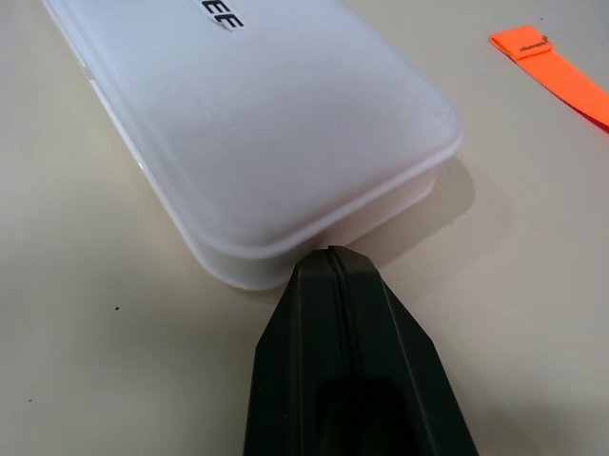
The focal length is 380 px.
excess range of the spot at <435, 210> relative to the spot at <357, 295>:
5.0 centimetres
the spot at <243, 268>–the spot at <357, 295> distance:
2.8 centimetres
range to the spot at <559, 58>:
17.5 centimetres
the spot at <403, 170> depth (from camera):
8.9 centimetres
